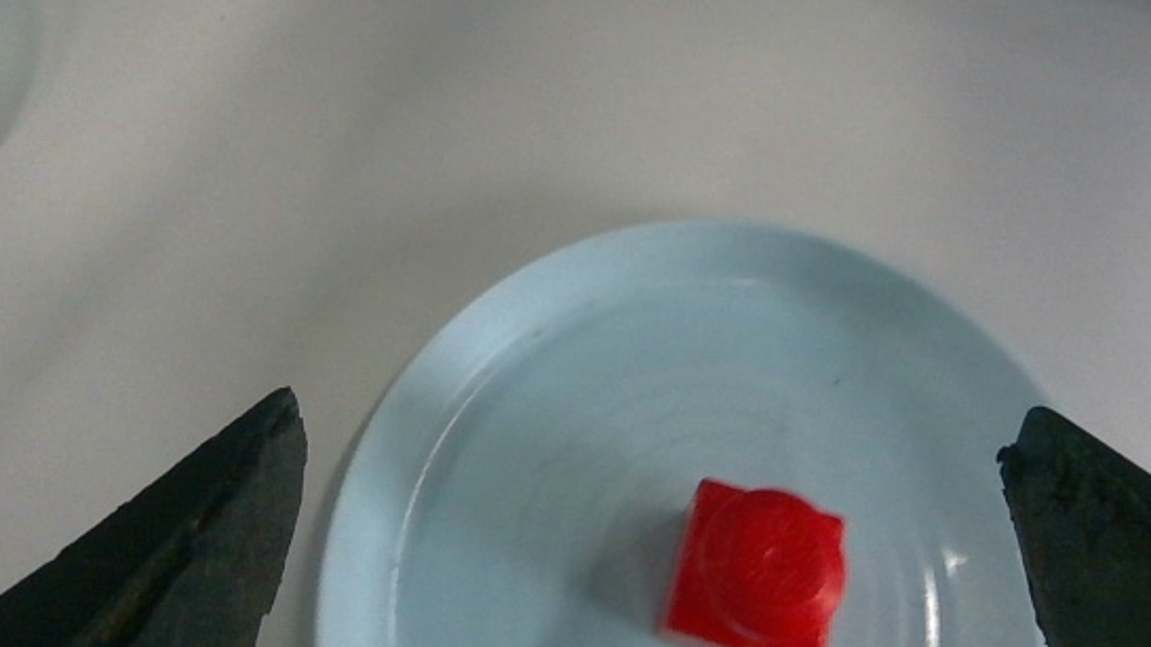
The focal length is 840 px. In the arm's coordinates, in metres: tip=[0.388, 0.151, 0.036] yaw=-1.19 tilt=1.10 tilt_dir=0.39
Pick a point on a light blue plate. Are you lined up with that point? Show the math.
Light blue plate: pixel (589, 428)
Spot straight below the gripper: (623, 590)
Gap right in the picture ≈ -0.008 m
Gap up in the picture ≈ 0.039 m
Picture right, in the arm's axes = (cos(yaw), sin(yaw)) = (cos(-1.19), sin(-1.19)) = (0.372, -0.928)
Picture up, in the arm's axes = (-sin(yaw), cos(yaw)) = (0.928, 0.372)
Move = gap right · picture right + gap up · picture up = -0.008 · (0.372, -0.928) + 0.039 · (0.928, 0.372) = (0.033, 0.022) m
Target = tip + move = (0.388, 0.151) + (0.033, 0.022) = (0.421, 0.173) m
Length of the move = √(0.033² + 0.022²) = 0.040 m
Lined up (within 0.02 m)? 0.040 ≥ 0.02, so no
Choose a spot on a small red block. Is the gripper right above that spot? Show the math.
Small red block: pixel (755, 574)
Spot straight below the gripper: (623, 590)
Gap right in the picture ≈ 0.022 m
Gap up in the picture ≈ -0.006 m
Picture right, in the arm's axes = (cos(yaw), sin(yaw)) = (cos(-1.19), sin(-1.19)) = (0.372, -0.928)
Picture up, in the arm's axes = (-sin(yaw), cos(yaw)) = (0.928, 0.372)
Move = gap right · picture right + gap up · picture up = 0.022 · (0.372, -0.928) + (-0.006) · (0.928, 0.372) = (0.003, -0.023) m
Target = tip + move = (0.388, 0.151) + (0.003, -0.023) = (0.391, 0.128) m
Length of the move = √(0.003² + (-0.023)²) = 0.023 m
Lined up (within 0.02 m)? 0.023 ≥ 0.02, so no
